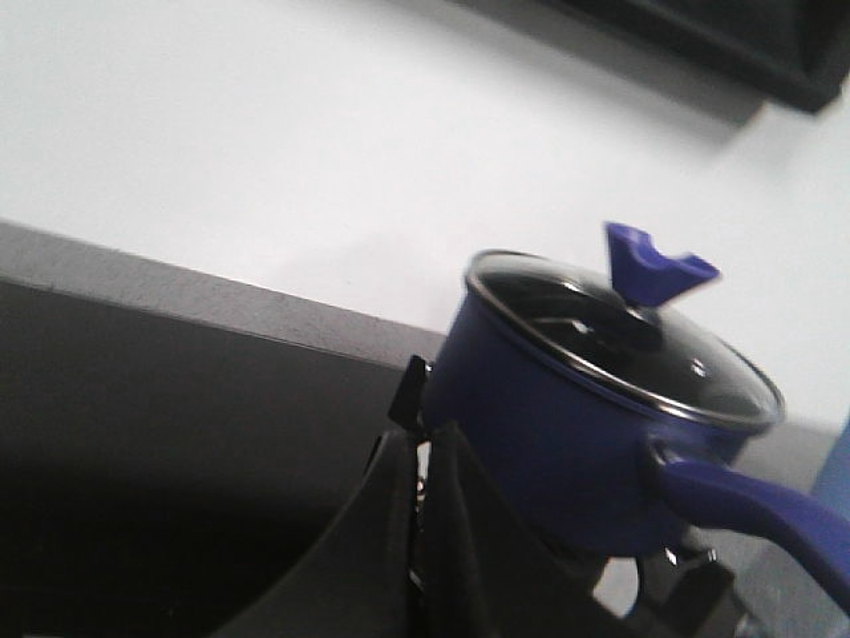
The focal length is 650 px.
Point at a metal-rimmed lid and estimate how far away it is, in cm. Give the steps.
Location: (651, 355)
Edges: (469, 267), (782, 415)
Span in the image = sqrt((782 - 469)**2 + (415 - 267)**2) = 346 px
Actual span ~ 16.3 cm
Distance from the camera = focal length * actual span / span in the image = 650 * 16.3 / 346 = 30.6 cm
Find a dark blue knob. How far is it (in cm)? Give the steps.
Location: (647, 278)
Edges: (636, 305), (659, 254)
Span in the image = sqrt((659 - 636)**2 + (305 - 254)**2) = 56 px
Actual span ~ 2.7 cm
Distance from the camera = focal length * actual span / span in the image = 650 * 2.7 / 56 = 31.3 cm
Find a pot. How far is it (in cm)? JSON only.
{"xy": [606, 412], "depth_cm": 27.2}
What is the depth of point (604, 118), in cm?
57.2
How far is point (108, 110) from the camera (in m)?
0.500
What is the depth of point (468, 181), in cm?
57.4
